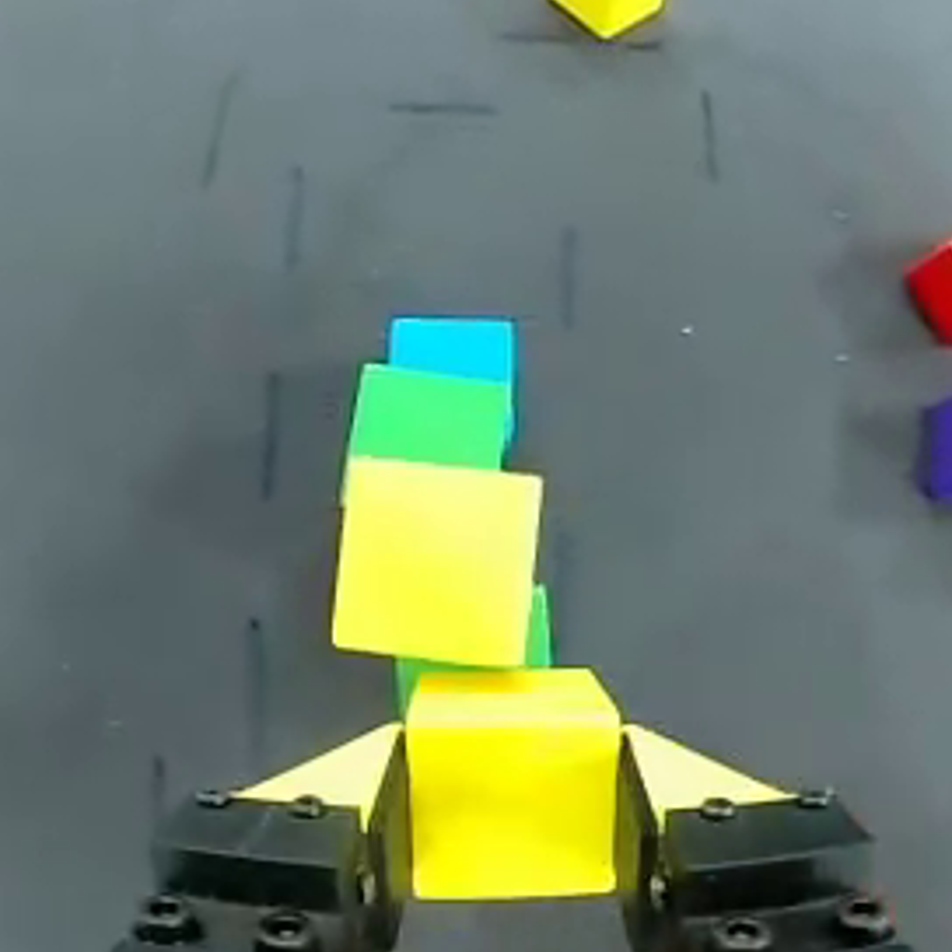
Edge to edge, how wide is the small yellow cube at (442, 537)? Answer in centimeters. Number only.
3.0
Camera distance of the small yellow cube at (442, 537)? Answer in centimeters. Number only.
11.3
